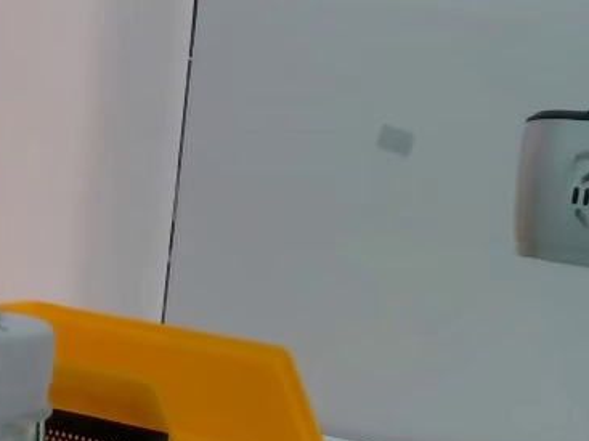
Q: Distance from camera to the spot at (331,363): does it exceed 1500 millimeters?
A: No
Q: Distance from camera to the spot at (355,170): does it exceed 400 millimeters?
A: Yes
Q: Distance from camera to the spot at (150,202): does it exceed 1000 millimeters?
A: No
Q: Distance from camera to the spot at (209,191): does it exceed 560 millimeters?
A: Yes
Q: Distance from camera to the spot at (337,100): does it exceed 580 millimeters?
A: Yes
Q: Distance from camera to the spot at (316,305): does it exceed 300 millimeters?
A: Yes
